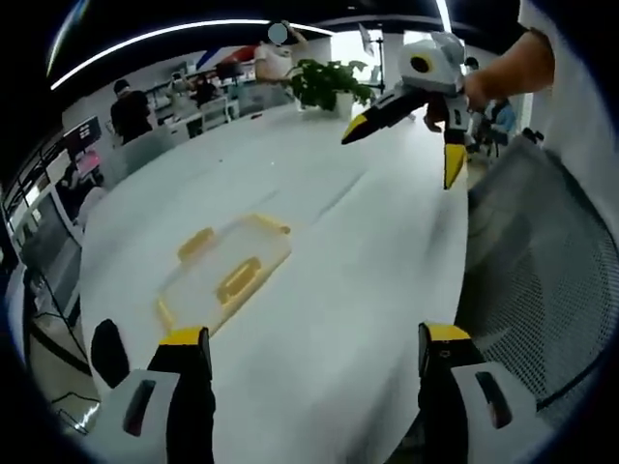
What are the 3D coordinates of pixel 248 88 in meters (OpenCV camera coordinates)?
(-1.047, -2.280, 2.515)

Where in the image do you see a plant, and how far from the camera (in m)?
(327, 82), 0.650 m

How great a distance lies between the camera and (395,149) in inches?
19.04

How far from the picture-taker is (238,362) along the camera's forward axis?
153 millimetres

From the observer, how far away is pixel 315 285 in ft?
0.70

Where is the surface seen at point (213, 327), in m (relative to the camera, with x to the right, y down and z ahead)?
(-0.105, 0.097, 0.179)

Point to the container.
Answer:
(225, 274)

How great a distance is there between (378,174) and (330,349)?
32.9 centimetres

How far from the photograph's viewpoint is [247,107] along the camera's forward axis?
7.907 ft

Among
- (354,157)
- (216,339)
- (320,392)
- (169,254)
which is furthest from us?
(354,157)

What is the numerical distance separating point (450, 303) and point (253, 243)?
0.818 feet

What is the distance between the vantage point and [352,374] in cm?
14.2

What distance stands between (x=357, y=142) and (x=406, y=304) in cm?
47.2

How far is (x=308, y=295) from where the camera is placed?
0.20 m

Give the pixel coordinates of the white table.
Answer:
(368,290)

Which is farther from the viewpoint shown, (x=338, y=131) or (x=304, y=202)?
(x=338, y=131)

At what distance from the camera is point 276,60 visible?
1.14m

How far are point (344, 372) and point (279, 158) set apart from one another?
0.46 meters

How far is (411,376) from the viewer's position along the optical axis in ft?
0.43

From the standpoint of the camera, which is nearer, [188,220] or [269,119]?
[188,220]
